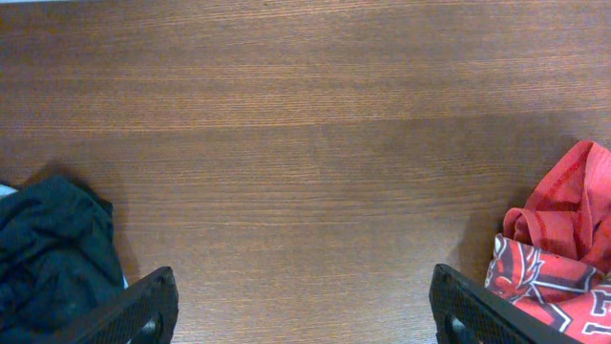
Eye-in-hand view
Measured from the camera, the black garment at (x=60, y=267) is 29.1cm away.
For the fingers to line up with the black garment, the hand should shift 23.3cm to the left.
